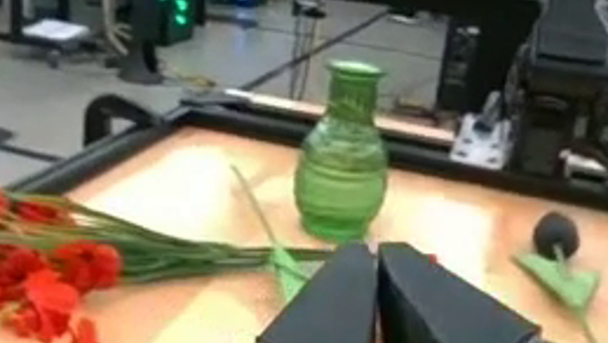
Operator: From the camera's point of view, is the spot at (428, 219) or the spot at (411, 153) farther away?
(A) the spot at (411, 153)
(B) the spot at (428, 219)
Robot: A
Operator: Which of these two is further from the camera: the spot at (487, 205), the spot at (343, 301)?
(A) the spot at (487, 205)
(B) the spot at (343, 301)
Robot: A
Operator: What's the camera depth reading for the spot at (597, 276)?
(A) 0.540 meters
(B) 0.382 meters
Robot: A
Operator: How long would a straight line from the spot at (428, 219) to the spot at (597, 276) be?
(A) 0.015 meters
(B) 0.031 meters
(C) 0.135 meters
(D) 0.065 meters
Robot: C
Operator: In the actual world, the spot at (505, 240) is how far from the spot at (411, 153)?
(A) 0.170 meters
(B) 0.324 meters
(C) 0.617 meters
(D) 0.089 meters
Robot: A
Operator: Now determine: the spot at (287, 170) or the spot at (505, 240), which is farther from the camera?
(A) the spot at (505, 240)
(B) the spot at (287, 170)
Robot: B
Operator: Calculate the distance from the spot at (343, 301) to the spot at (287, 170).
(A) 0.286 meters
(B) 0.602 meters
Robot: B
